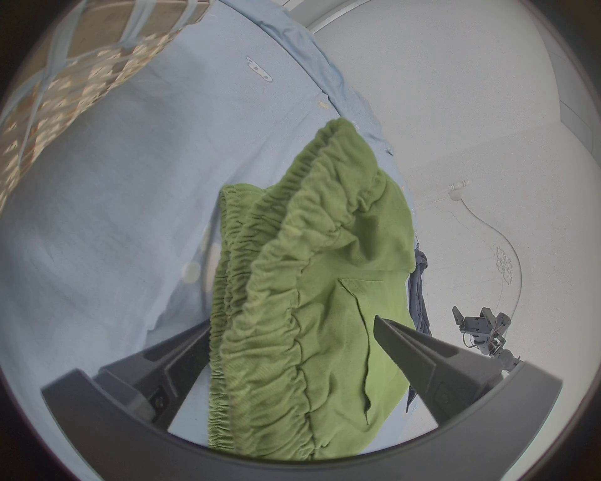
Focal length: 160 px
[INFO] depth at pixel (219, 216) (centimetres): 8.2
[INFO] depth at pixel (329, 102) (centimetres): 35.7
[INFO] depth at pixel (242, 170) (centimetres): 10.1
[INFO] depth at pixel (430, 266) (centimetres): 86.6
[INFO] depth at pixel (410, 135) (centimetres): 116.0
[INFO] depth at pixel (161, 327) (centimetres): 4.9
